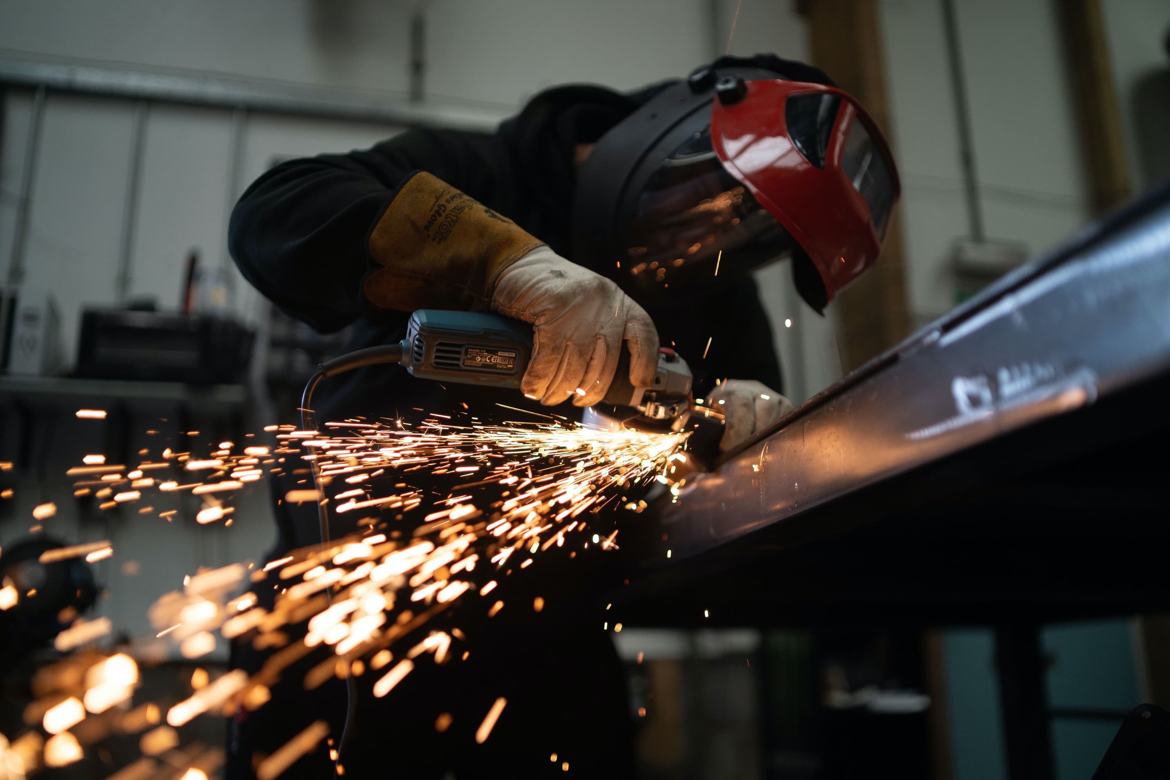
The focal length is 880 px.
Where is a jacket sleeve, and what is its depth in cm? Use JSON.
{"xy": [369, 228], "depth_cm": 76.9}
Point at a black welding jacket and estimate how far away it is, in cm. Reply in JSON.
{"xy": [506, 179], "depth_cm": 94.8}
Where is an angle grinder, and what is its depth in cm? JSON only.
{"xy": [508, 365], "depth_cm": 75.0}
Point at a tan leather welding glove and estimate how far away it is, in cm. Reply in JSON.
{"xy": [440, 249], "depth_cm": 76.0}
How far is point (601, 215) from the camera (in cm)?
90.7
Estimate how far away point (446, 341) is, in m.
0.724
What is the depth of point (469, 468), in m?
0.886
